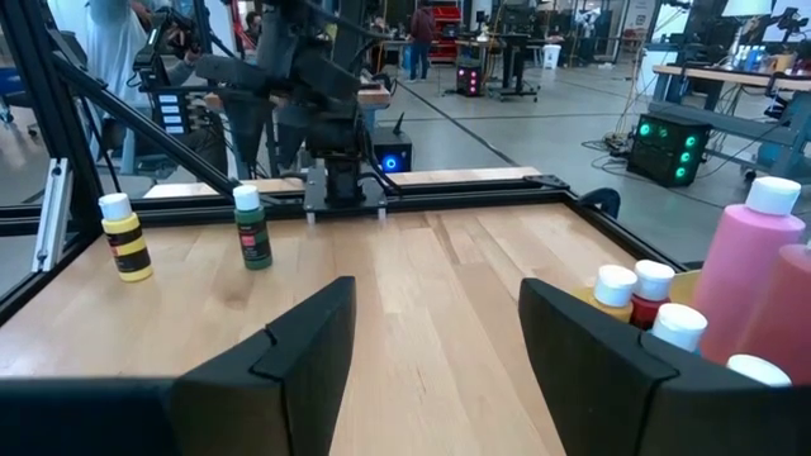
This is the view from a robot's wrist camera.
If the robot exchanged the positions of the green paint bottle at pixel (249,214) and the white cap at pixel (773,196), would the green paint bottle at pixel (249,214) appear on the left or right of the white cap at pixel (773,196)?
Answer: right
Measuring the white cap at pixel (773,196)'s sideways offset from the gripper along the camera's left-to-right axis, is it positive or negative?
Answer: positive
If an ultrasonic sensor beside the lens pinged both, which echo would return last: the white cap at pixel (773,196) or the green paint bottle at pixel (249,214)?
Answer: the green paint bottle
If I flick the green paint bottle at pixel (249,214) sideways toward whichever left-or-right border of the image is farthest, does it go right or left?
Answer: right
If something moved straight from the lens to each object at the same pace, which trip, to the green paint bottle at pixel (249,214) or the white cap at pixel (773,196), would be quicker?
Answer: the white cap
